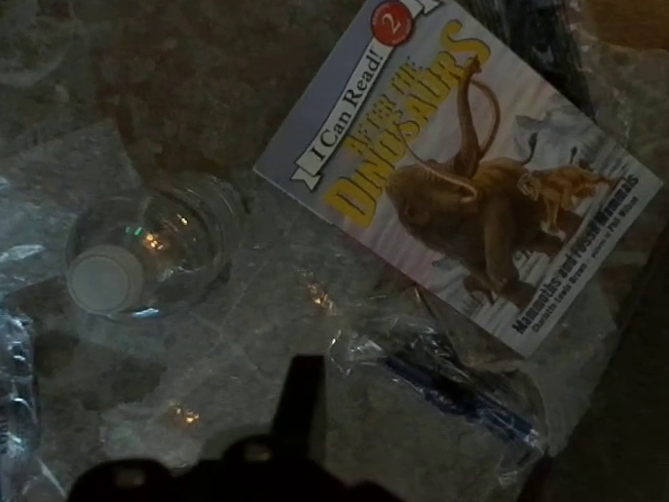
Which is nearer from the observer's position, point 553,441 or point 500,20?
point 500,20

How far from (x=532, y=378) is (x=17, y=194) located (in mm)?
361

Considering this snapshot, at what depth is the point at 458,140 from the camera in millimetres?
450

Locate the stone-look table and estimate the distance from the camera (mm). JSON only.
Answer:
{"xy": [187, 48], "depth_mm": 467}

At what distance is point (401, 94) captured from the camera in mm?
440

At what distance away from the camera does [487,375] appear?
478 mm

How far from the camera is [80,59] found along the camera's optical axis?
18.50 inches

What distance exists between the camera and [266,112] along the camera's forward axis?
0.47 m

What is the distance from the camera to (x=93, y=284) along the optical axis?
0.988ft

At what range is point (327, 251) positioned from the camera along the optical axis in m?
0.47

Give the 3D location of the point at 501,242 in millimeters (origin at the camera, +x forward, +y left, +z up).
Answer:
(468, -112, 6)

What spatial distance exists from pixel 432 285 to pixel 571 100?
0.489ft

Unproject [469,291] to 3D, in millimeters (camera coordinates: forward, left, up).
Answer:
(478, -92, -28)

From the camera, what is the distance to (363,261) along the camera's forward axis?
1.558 feet

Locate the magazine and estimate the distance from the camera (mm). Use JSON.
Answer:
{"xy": [456, 158], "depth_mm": 453}

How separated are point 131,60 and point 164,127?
0.146 ft

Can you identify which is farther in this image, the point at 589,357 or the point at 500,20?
the point at 589,357

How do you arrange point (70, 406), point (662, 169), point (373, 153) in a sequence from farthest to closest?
1. point (70, 406)
2. point (662, 169)
3. point (373, 153)

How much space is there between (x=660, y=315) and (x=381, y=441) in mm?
213
